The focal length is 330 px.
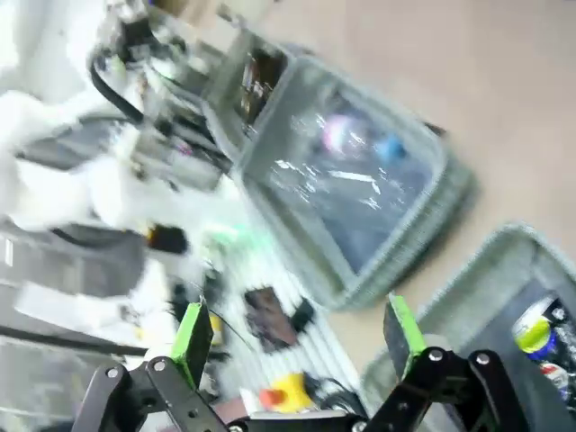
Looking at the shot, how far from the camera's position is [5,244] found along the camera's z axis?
236.9 cm

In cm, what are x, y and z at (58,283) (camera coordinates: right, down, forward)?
(-243.3, 64.5, 283.0)

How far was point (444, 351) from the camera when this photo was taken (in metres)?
0.097

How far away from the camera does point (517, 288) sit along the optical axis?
0.255 metres

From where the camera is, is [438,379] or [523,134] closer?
[438,379]

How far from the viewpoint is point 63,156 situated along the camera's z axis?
339.2 cm

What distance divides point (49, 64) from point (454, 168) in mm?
5158

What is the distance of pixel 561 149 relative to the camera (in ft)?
0.808

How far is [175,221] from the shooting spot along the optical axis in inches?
32.67

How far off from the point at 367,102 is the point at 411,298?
9.85 inches

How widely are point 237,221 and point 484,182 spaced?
684 millimetres

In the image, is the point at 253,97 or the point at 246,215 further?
the point at 246,215

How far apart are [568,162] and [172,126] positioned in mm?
2243

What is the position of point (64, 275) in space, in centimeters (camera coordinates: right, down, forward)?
(-237.4, 56.8, 286.8)

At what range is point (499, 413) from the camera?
6.6 centimetres

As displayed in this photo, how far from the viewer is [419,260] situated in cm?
35.5

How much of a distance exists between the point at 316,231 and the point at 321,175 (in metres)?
0.086

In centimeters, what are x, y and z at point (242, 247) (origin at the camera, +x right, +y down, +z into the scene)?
(-12.5, 7.0, 88.1)

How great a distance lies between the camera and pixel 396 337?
118 mm

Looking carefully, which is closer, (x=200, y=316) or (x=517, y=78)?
(x=200, y=316)

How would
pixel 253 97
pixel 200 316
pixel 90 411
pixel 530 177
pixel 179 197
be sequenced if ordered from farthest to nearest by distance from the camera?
pixel 179 197
pixel 253 97
pixel 530 177
pixel 200 316
pixel 90 411

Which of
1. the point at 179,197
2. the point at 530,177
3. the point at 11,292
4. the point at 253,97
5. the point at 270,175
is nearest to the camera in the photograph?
the point at 530,177

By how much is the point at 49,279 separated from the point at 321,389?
3.375 metres
